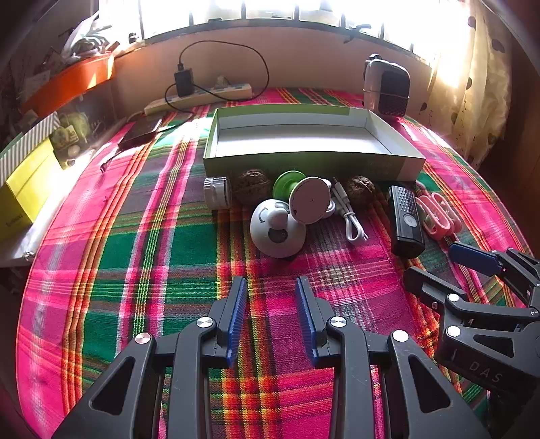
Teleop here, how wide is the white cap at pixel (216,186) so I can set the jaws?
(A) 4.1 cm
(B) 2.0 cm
(B)
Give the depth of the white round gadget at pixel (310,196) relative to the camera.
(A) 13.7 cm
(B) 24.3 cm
(A)
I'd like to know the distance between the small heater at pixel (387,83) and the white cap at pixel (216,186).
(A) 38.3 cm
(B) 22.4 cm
(A)
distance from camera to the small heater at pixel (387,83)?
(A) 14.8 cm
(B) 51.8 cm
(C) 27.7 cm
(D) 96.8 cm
(C)
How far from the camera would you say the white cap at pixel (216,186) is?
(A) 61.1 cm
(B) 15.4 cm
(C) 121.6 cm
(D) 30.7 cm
(B)
